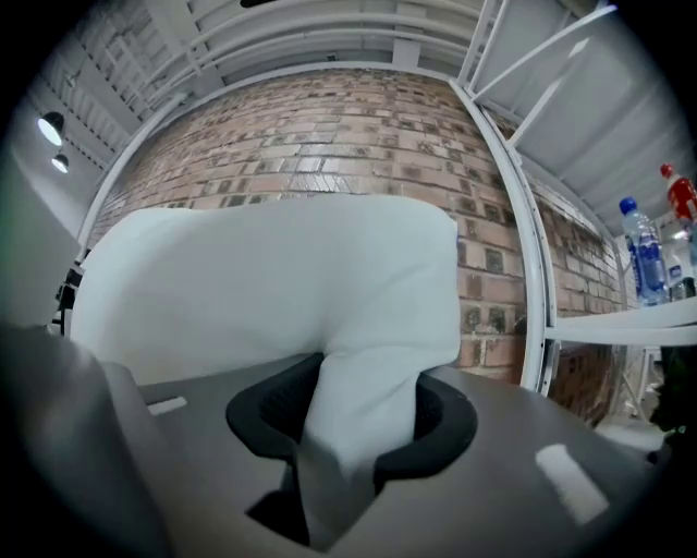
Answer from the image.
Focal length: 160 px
Pick the farther one: point (489, 302) or point (290, 180).
A: point (489, 302) B: point (290, 180)
B

What is the distance between point (265, 171) and point (344, 171), measured point to point?
A: 8.0 inches B: 3.8 inches
A

How far away from the viewer does point (265, 171) sit?
A: 2.3 inches B: 4.2 inches C: 7.6 inches D: 13.6 inches
D

What's the depth of point (344, 171) in this frame?
A: 6.9 inches B: 13.0 inches
B

